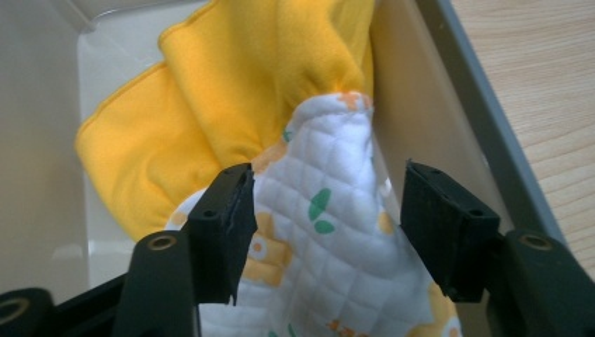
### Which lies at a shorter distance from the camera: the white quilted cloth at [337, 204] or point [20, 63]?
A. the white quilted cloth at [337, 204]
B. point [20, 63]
A

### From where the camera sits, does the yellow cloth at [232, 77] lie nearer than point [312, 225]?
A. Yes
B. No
B

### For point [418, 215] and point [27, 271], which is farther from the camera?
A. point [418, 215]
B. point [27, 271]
B

